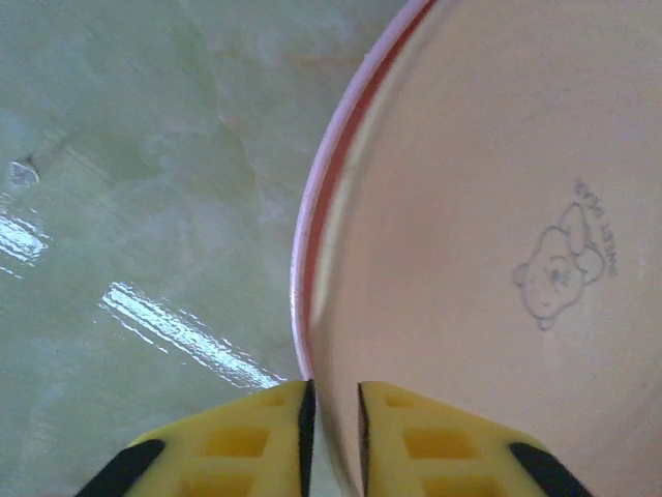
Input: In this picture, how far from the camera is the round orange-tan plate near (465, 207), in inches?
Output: 4.9
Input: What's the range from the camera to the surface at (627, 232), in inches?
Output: 5.8
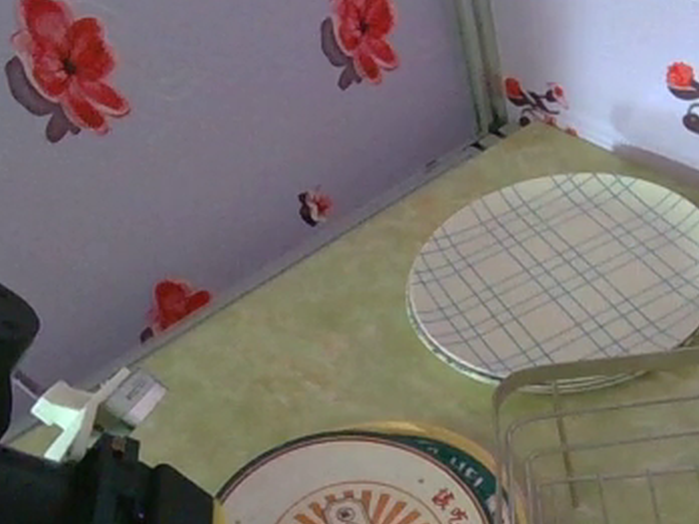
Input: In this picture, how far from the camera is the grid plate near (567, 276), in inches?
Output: 24.6
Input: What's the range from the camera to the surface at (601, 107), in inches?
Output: 29.6
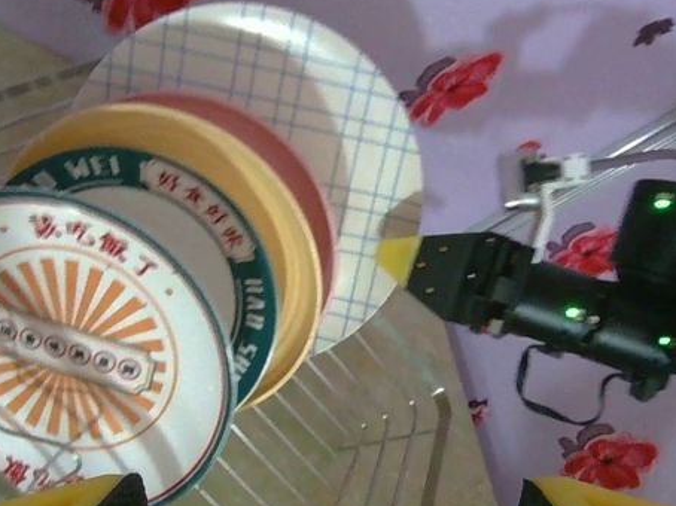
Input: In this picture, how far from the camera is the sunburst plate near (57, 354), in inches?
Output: 11.3
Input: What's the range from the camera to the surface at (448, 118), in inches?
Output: 27.8
